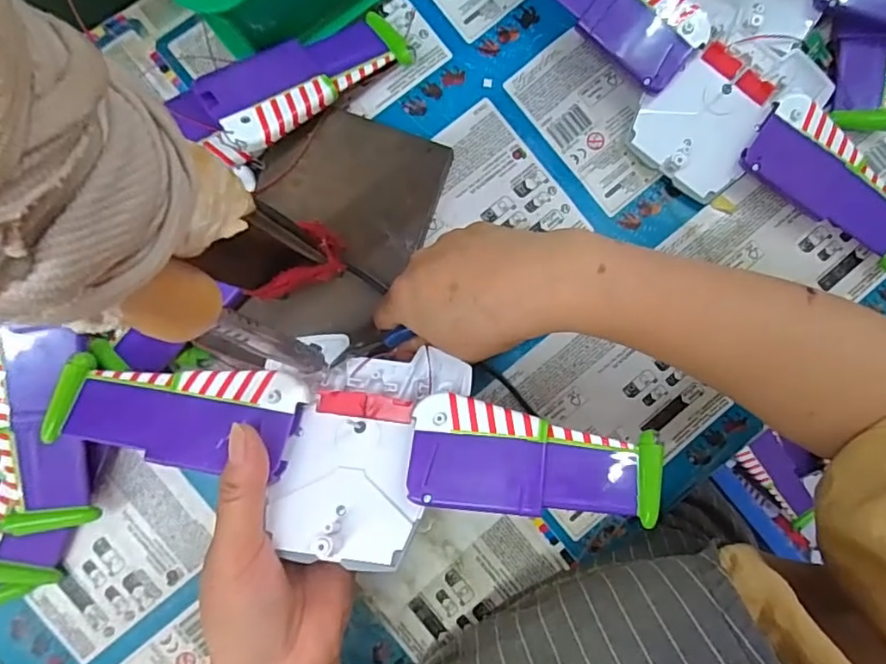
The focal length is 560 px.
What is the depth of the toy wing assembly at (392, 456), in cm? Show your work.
Opposite edges: (44, 437), (662, 453)
Real span ≈ 31.1 cm
Span in pixels = √((662 − 44)² + (453 − 437)²) = 618 px
Distance = focal length × real span ÷ span in pixels = 560 × 31.1 ÷ 618 = 28.2 cm
